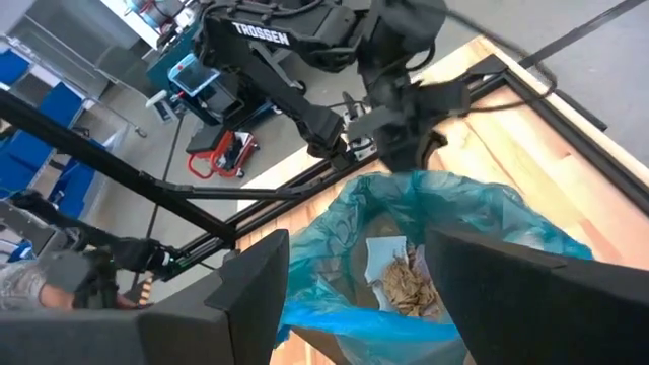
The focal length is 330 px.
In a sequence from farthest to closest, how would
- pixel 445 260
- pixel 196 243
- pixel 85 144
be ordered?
pixel 196 243
pixel 85 144
pixel 445 260

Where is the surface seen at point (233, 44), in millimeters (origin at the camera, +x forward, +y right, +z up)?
(508, -143, 219)

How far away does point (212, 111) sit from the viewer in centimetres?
276.3

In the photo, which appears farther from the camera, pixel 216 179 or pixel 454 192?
pixel 216 179

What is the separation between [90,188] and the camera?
12.137 ft

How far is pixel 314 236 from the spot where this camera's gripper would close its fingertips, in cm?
27.1

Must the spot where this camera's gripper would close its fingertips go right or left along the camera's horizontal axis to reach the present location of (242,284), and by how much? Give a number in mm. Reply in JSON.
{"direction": "left", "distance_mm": 28}

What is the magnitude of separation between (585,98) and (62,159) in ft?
15.173

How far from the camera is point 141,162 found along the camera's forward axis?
391.9 cm

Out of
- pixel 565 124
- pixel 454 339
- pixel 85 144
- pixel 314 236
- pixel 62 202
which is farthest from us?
pixel 62 202

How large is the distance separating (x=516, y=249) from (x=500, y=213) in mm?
223

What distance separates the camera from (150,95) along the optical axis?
2748 mm

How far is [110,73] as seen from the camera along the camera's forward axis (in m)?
2.641

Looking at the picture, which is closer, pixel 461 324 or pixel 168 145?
pixel 461 324

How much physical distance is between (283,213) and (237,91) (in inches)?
86.22

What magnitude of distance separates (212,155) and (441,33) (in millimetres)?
1785

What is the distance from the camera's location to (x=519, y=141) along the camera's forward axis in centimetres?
56.6

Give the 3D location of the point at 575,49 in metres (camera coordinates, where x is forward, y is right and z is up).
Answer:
(1.504, 1.159, 0.628)

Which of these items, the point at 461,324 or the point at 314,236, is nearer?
the point at 461,324

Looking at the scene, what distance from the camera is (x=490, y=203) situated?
28.0cm

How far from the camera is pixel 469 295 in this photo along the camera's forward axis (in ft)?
0.252

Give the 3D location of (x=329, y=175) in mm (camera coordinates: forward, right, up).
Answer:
(776, 8, 20)

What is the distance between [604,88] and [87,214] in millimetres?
4422

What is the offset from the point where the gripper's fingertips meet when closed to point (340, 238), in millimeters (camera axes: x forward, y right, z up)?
(271, 6, -44)

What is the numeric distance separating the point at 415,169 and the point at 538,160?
0.293 m

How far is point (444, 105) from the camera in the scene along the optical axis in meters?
0.362

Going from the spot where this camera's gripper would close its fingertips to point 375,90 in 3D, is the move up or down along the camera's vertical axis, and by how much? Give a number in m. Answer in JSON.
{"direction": "up", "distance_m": 0.128}
